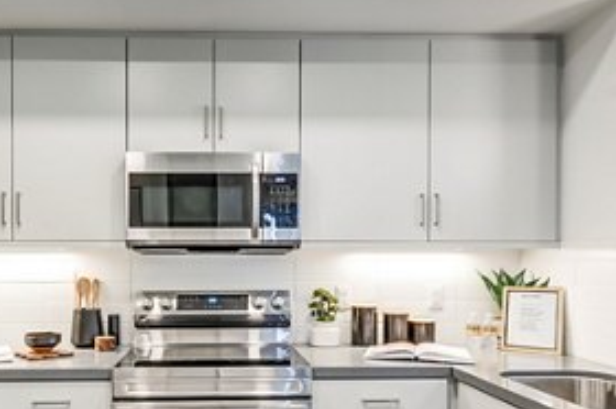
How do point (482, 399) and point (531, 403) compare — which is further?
point (482, 399)

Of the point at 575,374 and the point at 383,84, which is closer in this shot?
the point at 575,374

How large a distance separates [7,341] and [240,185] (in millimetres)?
1275

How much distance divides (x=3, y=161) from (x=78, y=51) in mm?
538

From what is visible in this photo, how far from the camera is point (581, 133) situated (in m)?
3.23

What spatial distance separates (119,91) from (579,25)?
6.08 ft

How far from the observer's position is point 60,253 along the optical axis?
3.36 metres

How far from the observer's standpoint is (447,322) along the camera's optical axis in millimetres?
3625

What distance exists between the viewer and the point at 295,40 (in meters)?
3.26

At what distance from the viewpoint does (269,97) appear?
127 inches

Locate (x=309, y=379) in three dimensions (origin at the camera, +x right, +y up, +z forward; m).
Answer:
(0.00, -0.64, 2.82)

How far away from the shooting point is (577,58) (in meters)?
3.30

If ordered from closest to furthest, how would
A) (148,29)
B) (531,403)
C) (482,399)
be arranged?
(531,403)
(482,399)
(148,29)

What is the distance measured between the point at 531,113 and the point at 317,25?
971 millimetres

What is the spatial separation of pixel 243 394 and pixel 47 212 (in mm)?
1092

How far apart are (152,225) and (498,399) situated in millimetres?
1445

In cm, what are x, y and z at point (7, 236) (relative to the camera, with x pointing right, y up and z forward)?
(-121, -13, 302)

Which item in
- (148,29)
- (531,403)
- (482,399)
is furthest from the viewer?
(148,29)

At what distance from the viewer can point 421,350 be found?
9.96 feet

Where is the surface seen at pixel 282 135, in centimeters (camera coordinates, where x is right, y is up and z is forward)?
(-11, 28, 324)

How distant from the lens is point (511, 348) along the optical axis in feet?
11.0

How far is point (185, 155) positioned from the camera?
10.1 feet
